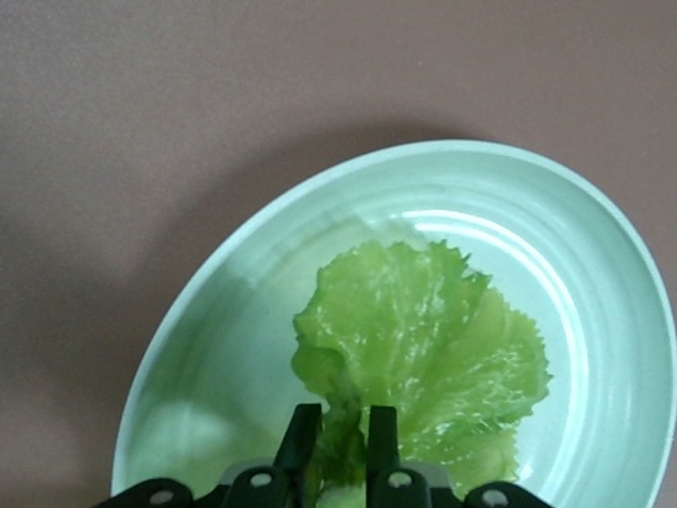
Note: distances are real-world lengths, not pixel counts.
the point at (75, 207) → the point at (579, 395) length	18.1 centimeters
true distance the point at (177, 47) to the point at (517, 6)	11.2 centimeters
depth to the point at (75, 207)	15.5 centimeters
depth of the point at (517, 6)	18.4 centimeters
